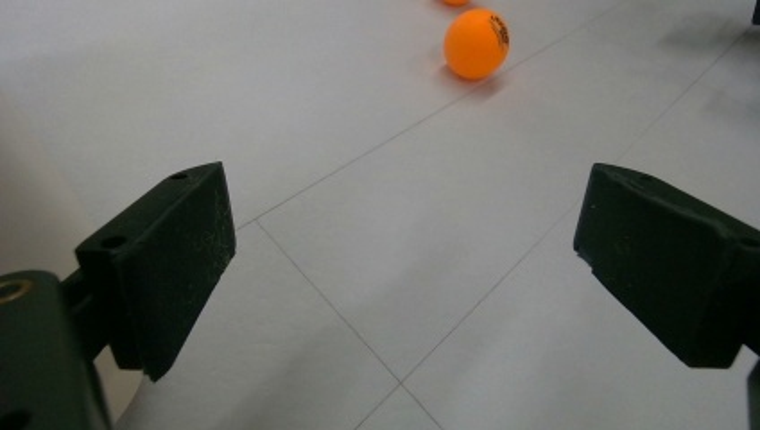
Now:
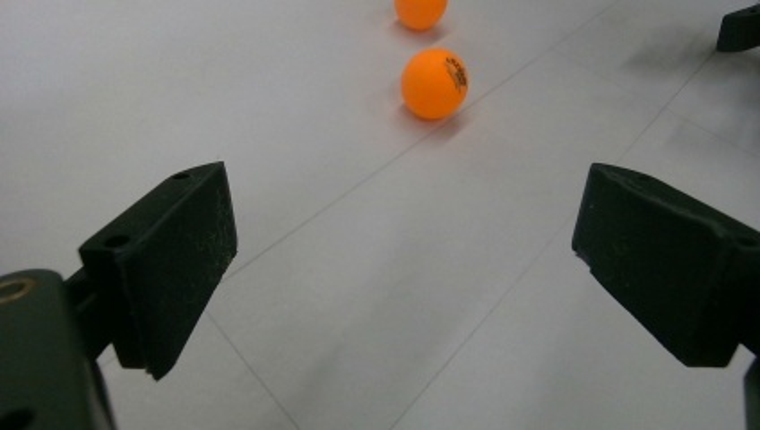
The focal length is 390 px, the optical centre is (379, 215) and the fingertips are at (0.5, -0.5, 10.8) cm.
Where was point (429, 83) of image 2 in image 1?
[472, 40]
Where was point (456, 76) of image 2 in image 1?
[499, 33]
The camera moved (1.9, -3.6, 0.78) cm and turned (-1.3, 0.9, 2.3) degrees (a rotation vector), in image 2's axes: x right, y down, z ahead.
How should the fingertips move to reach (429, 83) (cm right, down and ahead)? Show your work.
Match in image 1: (472, 40)
Lens distortion: small
Without the rotation = (472, 40) rotated by (1.3, -0.9, -2.3) degrees = (459, 26)
Parallax in y = 26 - 83 = -57 px
Pixels from centre = 26 - 215 = -189 px
Depth = (focal length * move down - pixels from centre * move ahead) / parallax = (390 * (-3.6) - (-189) * 0.78) / (-57) = (-1404 - (-147.42)) / (-57) = -1256.58 / (-57) = 22.0 cm
Right of the camera = (x - centre x) * depth / focal length = (429 - 379) * 22.0 / 390 = 2.8 cm
Down from the camera = (y - centre y) * depth / focal length = (83 - 215) * 22.0 / 390 = -7.4 cm
From the fingertips = (right, down, depth) - fingertips = (2.8, -7.4, 22.0) - (0.5, -0.5, 10.8) = (2.3, -6.9, 11.2) cm
Between the fingers? no
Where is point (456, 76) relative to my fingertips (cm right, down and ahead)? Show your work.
Match in image 1: (499, 33)
Lens distortion: small
Without the rotation = (499, 33) rotated by (1.3, -0.9, -2.3) degrees = (486, 18)
Parallax in y = 18 - 76 = -58 px
Pixels from centre = 18 - 215 = -197 px
Depth = (focal length * move down - pixels from centre * move ahead) / parallax = (390 * (-3.6) - (-197) * 0.78) / (-58) = (-1404 - (-153.66)) / (-58) = -1250.34 / (-58) = 21.6 cm
Right of the camera = (x - centre x) * depth / focal length = (456 - 379) * 21.6 / 390 = 4.3 cm
Down from the camera = (y - centre y) * depth / focal length = (76 - 215) * 21.6 / 390 = -7.7 cm
From the fingertips = (right, down, depth) - fingertips = (4.3, -7.7, 21.6) - (0.5, -0.5, 10.8) = (3.8, -7.2, 10.8) cm
Between the fingers? no
